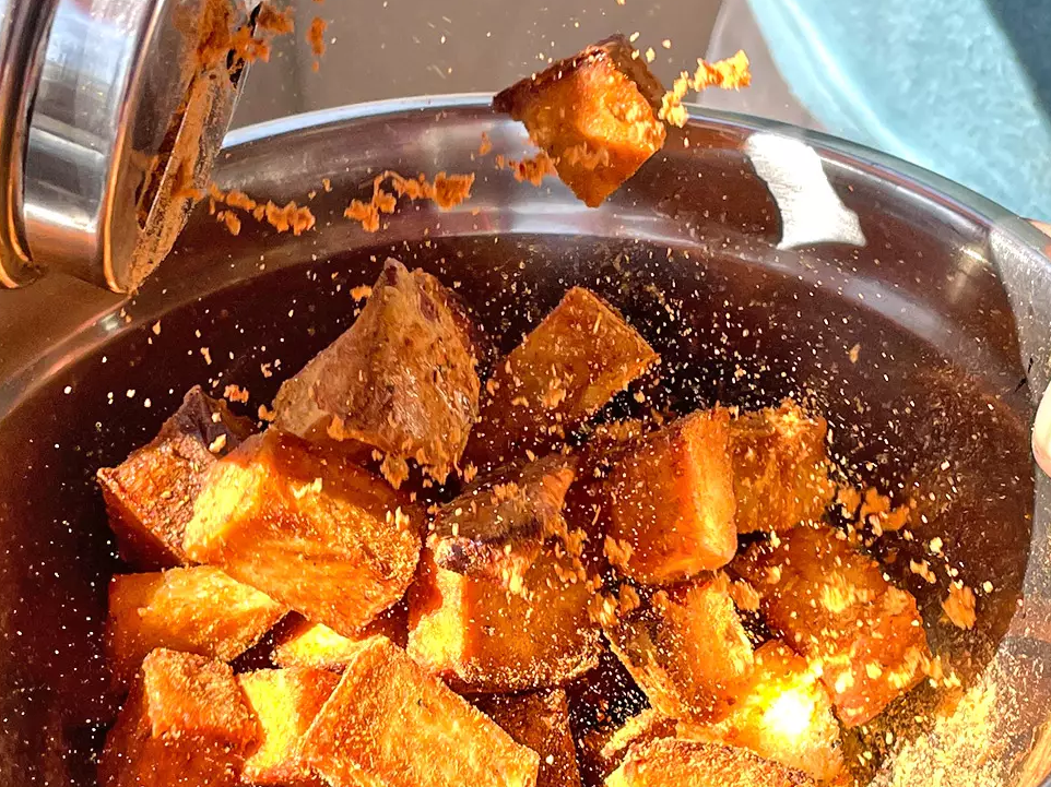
the fried tuber cube at (308, 531) distance to camera	11 inches
the cube of fried yam at (421, 759) distance to camera	10 inches
point (446, 142) distance to camera	12 inches
point (209, 491) distance to camera	11 inches
point (870, 450) distance to camera	12 inches
point (988, 407) distance to camera	11 inches
